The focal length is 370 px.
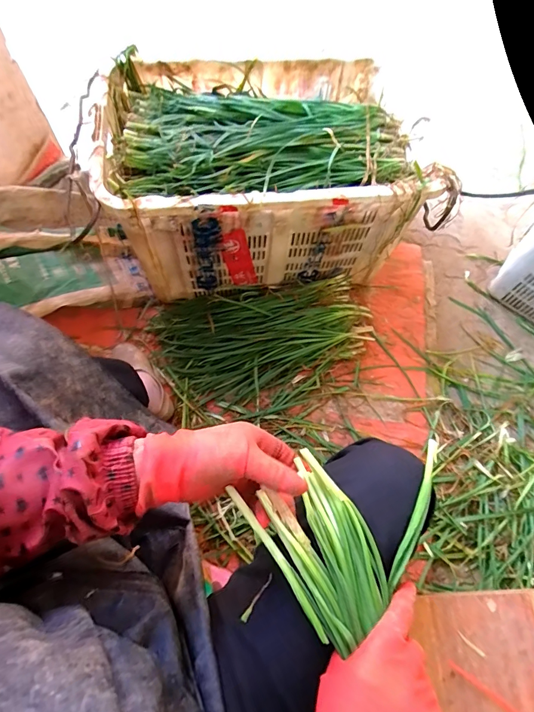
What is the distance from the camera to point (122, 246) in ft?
2.965

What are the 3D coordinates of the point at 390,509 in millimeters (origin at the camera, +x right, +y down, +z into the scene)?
(121, 149, 359)

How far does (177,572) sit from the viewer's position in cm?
41.1

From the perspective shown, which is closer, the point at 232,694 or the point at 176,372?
the point at 232,694

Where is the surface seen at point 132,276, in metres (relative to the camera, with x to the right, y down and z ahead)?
(-0.328, -0.195, 0.902)

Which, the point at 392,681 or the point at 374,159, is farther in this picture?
the point at 374,159

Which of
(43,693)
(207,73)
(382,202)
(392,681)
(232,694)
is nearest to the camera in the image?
(43,693)

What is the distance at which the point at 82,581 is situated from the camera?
34.5cm

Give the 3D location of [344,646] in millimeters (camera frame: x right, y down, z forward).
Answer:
(63, 238, 302)

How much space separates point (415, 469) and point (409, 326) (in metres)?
0.636

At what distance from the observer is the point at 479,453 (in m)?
0.786

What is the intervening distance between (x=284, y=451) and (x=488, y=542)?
608 millimetres

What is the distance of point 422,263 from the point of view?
3.281ft

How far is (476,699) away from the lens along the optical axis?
428 millimetres

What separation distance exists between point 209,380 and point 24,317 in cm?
42.3

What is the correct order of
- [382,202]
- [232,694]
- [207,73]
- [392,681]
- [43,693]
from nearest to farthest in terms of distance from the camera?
1. [43,693]
2. [392,681]
3. [232,694]
4. [382,202]
5. [207,73]

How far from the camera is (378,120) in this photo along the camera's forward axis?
781mm

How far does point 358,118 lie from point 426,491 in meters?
0.748

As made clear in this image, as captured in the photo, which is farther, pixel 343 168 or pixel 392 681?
pixel 343 168

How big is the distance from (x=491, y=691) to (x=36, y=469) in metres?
0.555

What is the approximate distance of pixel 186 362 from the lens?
2.803 feet

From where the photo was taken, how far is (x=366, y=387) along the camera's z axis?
2.849ft

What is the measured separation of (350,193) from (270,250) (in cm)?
20.1
